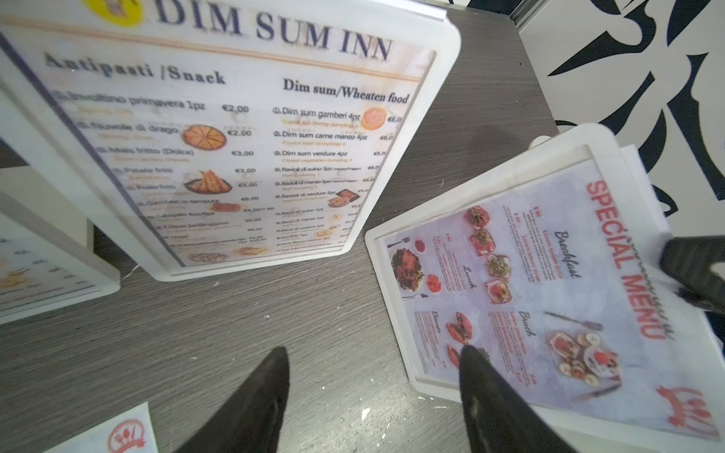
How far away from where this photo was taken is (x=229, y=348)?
0.219 meters

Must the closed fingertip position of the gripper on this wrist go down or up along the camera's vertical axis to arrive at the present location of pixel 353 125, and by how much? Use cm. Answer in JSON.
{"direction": "up", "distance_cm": 9.6}

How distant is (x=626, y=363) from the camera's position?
139 mm

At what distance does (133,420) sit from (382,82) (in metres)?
0.279

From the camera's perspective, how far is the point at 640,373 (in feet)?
0.445

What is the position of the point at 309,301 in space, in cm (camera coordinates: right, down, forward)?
(-6.0, 7.8, 25.4)

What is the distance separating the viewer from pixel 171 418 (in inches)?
7.70

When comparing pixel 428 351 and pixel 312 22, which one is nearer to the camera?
pixel 312 22

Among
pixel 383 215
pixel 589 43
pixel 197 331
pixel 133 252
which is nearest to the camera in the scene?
pixel 133 252

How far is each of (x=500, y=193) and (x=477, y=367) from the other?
4.88 inches

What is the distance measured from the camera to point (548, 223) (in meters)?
0.157

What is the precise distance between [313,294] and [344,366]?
0.073 metres

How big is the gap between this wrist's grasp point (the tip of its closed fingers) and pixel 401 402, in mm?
214

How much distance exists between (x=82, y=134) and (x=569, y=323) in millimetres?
259

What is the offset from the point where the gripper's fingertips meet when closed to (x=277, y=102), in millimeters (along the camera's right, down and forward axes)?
(-41, -98, 17)

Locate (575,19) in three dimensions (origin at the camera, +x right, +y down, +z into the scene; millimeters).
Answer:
(421, -378, 515)

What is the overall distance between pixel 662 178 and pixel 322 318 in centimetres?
61.5

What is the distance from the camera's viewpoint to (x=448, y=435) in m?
0.273

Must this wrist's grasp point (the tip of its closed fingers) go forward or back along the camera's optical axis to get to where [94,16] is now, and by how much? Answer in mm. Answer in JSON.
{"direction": "back", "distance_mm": 22}

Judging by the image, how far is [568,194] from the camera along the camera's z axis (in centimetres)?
14.8

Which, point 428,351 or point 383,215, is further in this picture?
point 383,215

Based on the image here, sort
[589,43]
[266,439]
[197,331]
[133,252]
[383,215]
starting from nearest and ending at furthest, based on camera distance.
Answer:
[266,439]
[133,252]
[197,331]
[383,215]
[589,43]

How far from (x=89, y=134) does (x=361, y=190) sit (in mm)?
136

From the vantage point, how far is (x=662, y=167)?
442mm

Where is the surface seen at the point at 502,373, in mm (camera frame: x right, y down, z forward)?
(101, 111, 192)

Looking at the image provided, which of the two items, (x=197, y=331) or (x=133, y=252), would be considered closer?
(x=133, y=252)

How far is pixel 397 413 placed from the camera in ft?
0.848
